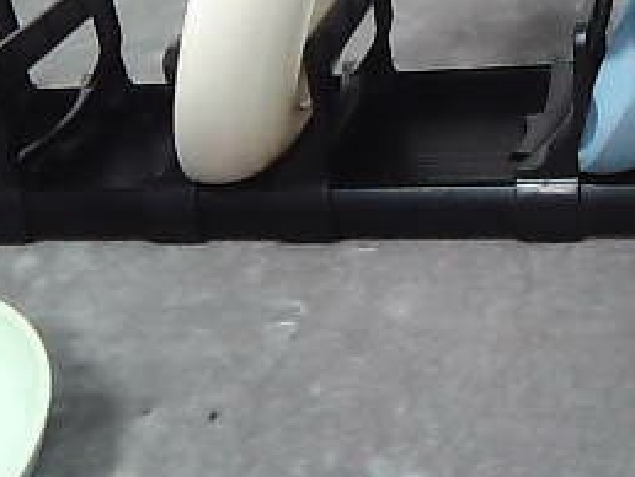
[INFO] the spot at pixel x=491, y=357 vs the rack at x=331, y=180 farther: The rack at x=331, y=180
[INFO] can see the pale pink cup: Nope
